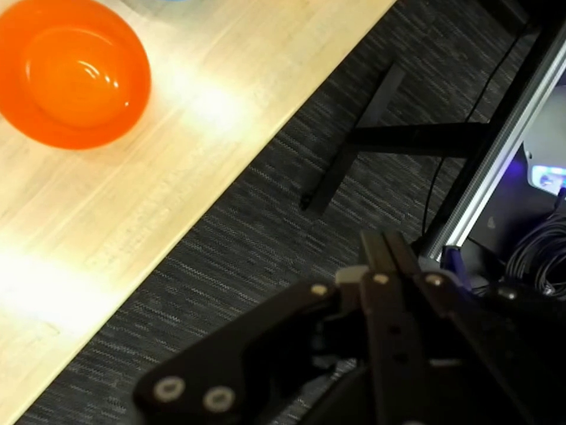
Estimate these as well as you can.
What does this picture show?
A view from a gripper's camera shows an orange bowl on a light wooden table, with a dark carpeted floor, a black metal stand and some coiled cable to the right.

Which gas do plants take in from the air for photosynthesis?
Plants take in carbon dioxide for photosynthesis.

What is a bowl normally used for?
A bowl is normally used for holding food or liquids.

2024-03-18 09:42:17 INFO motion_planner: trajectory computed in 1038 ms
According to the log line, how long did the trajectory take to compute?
The trajectory took 1038 ms to compute.

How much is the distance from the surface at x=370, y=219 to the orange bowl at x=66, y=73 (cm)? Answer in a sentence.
From the surface at x=370, y=219 to the orange bowl at x=66, y=73 it is 135.2 centimeters.

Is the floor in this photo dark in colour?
Yes, it's dark grey.

